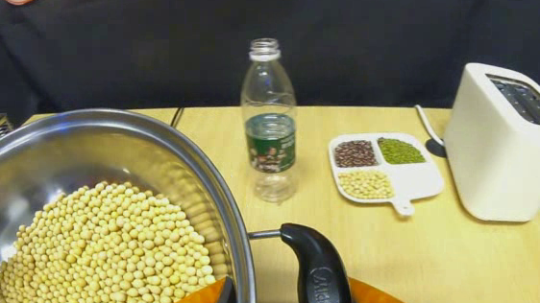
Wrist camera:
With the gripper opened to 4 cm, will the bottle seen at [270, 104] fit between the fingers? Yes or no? no
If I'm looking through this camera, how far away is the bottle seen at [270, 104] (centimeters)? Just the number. 31.5
